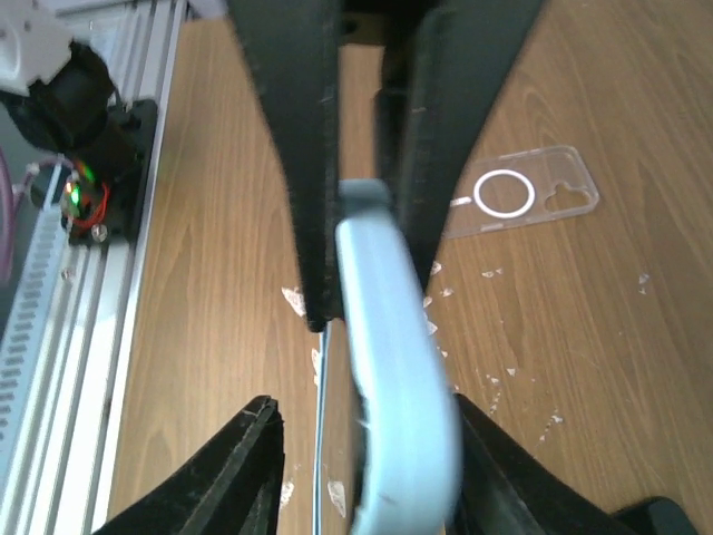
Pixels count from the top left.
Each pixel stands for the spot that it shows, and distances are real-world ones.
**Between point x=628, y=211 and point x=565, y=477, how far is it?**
23.6cm

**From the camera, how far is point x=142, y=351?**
38.4cm

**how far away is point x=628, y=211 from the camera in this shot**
38.6cm

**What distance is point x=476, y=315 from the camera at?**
36.1cm

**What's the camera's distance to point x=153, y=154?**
48.8cm

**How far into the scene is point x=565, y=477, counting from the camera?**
30.2cm

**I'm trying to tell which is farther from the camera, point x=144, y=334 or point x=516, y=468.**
Point x=144, y=334

